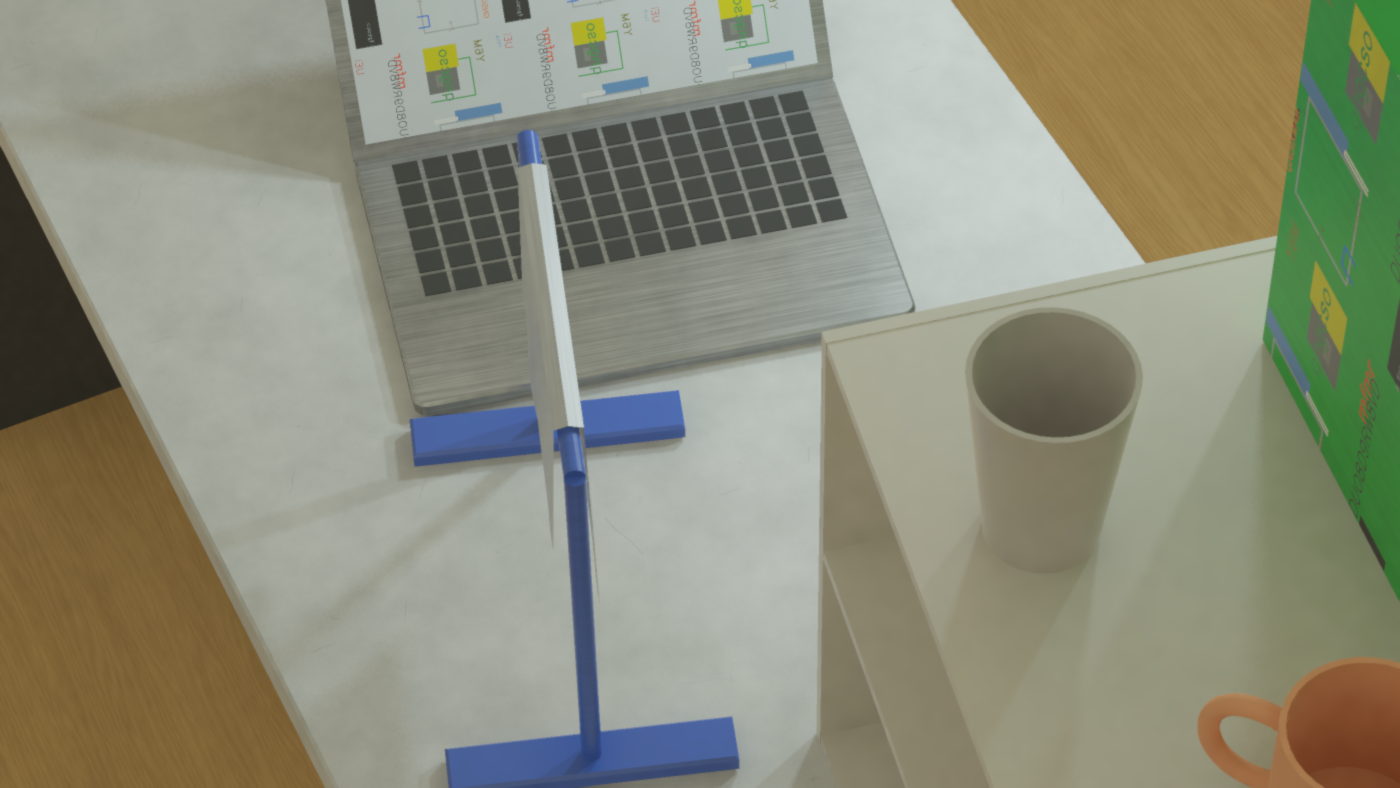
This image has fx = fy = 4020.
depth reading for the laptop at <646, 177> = 248 cm
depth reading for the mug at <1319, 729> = 177 cm
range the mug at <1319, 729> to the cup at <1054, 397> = 21 cm
